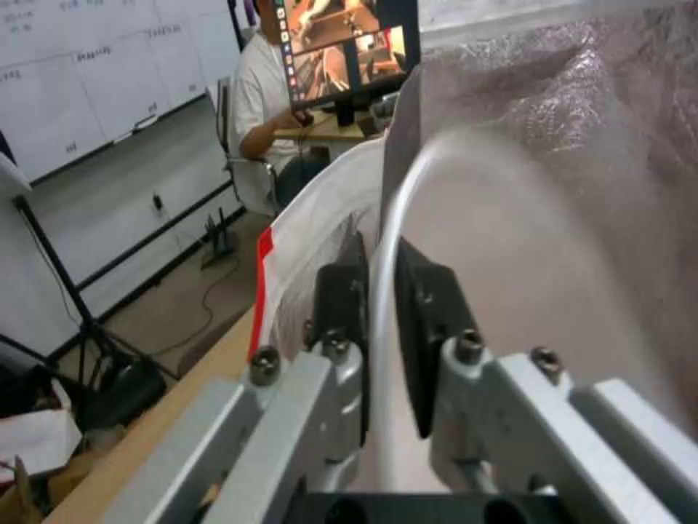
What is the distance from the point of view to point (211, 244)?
2966 millimetres

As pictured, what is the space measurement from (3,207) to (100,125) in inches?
24.46

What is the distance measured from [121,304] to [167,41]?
4.677 ft

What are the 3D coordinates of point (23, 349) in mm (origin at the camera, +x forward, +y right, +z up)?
(2016, -1883, -365)

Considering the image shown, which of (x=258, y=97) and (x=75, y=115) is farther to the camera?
(x=75, y=115)

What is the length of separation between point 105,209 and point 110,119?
0.475 metres

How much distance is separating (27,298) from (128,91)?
1.150 meters

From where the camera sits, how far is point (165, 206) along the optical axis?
8.801ft

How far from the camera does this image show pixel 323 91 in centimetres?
117.4

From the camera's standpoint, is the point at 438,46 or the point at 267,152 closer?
the point at 438,46

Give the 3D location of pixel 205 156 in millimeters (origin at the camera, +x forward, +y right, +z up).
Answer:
(2885, -1172, 672)

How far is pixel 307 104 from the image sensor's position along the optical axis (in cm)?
118.1

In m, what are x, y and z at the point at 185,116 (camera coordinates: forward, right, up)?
(2.704, -1.254, 0.868)

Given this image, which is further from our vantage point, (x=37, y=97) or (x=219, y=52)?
(x=219, y=52)

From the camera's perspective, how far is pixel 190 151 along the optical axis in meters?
2.783

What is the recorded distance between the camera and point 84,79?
2.063 metres

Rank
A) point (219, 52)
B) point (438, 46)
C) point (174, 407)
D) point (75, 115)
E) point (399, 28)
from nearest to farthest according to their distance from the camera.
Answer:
point (438, 46) < point (174, 407) < point (399, 28) < point (75, 115) < point (219, 52)

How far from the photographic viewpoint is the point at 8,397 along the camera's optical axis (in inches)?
69.15

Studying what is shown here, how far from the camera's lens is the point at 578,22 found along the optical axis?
9.73 inches

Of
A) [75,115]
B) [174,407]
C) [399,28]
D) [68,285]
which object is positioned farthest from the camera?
[75,115]

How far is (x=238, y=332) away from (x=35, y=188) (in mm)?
2235

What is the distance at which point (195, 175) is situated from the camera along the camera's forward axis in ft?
9.292

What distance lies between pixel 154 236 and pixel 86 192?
45.9 cm
